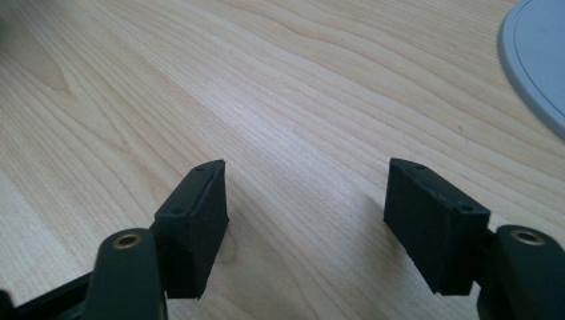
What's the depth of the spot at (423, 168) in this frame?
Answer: ~8.4 centimeters
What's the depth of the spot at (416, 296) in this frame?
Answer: ~9.5 centimeters
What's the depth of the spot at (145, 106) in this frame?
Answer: ~13.6 centimeters
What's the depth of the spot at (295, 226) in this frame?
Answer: ~10.7 centimeters
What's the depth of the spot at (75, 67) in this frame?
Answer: ~14.9 centimeters
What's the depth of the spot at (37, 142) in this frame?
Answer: ~12.5 centimeters
